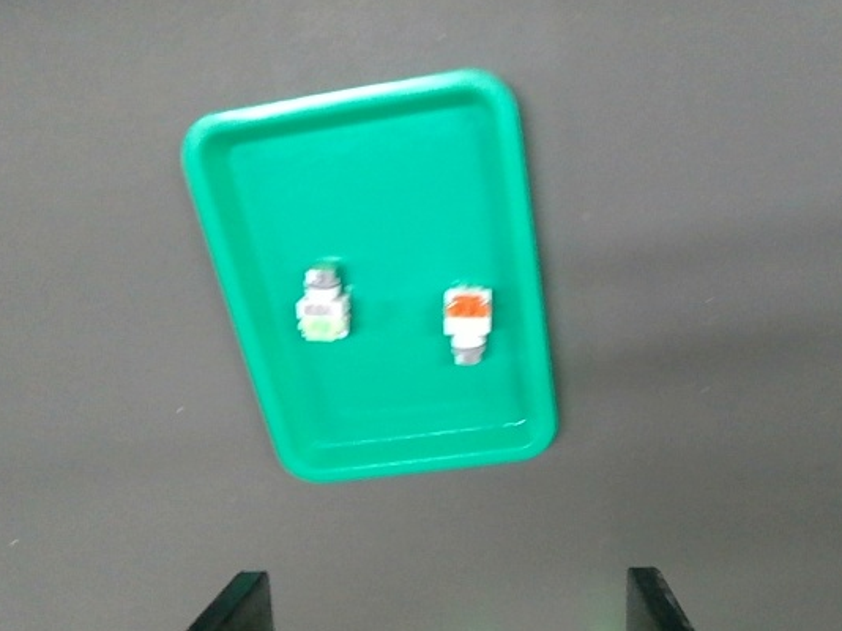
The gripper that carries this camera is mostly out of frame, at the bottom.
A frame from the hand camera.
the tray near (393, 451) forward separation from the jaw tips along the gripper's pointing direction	43 cm
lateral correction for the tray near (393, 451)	left
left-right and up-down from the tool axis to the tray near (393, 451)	9 cm to the left, 5 cm down
